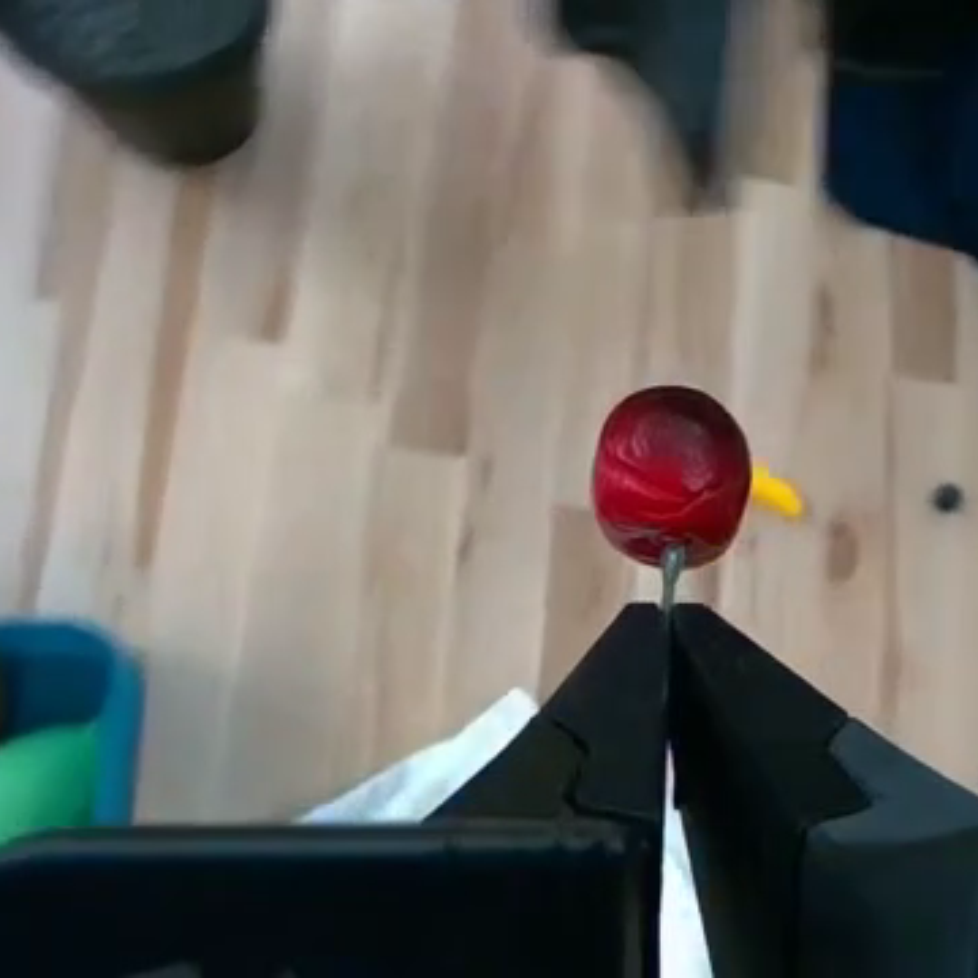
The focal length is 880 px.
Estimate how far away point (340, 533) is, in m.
0.412
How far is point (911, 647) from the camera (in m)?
0.460
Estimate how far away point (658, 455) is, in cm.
10.8
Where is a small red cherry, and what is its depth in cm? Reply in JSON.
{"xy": [669, 479], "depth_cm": 10.8}
